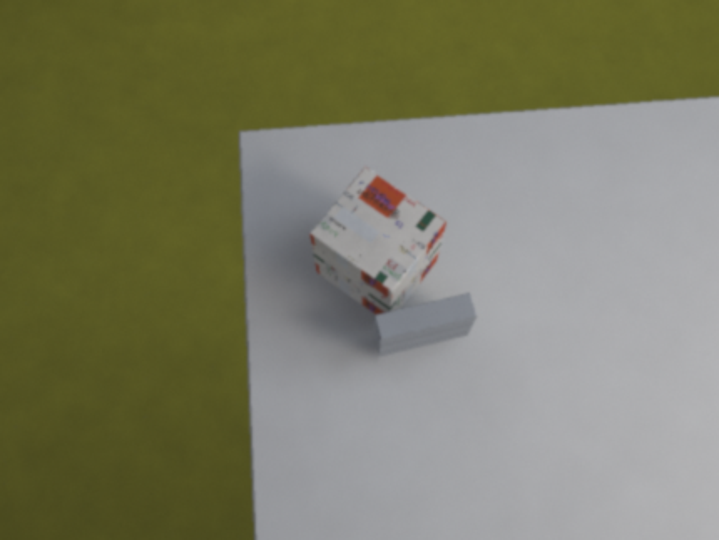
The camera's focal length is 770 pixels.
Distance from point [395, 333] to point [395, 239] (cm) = 7.6
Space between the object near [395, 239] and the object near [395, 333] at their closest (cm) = 0.6
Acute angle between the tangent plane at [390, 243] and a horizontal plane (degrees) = 0
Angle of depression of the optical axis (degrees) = 71
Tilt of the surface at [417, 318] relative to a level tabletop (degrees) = 0
